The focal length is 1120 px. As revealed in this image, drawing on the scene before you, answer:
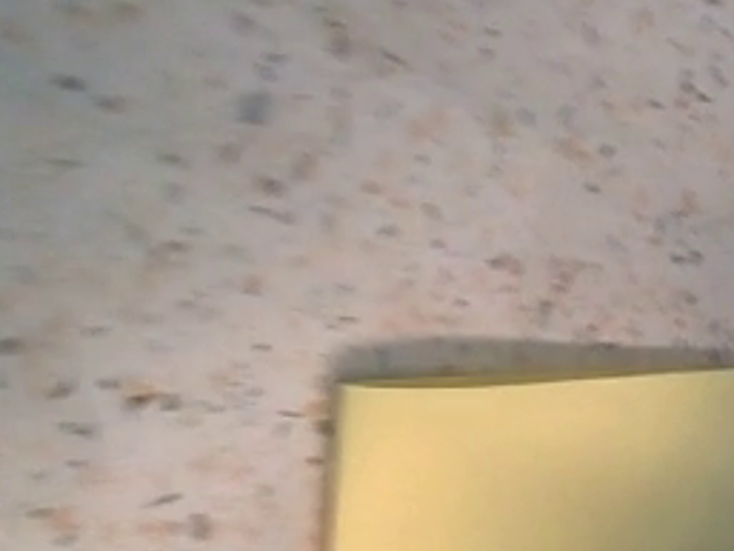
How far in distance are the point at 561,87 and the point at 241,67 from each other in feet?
0.165

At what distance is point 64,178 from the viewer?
13.8 cm

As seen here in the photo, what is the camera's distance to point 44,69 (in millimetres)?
136

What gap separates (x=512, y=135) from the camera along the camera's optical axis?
167mm

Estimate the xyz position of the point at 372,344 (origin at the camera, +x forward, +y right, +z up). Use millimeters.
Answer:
(159, 1, -10)

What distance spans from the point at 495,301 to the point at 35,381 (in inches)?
2.59

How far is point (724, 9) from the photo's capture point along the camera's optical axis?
185 mm

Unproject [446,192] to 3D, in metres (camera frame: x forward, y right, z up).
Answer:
(0.162, 0.012, 0.012)

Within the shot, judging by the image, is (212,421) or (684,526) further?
(684,526)

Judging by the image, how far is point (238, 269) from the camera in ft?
0.487

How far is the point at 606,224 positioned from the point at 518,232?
0.69 inches

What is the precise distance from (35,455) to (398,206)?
0.188ft

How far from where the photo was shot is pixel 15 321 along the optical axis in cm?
13.6

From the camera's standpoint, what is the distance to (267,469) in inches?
6.01

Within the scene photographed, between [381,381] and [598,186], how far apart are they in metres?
0.048

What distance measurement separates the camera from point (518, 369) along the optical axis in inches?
6.74

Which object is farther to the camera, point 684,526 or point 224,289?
point 684,526

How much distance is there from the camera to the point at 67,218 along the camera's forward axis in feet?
0.453

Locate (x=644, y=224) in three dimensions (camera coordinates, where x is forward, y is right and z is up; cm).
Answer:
(18.1, 4.6, 0.9)

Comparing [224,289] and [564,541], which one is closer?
[224,289]

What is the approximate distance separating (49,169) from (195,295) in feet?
0.073
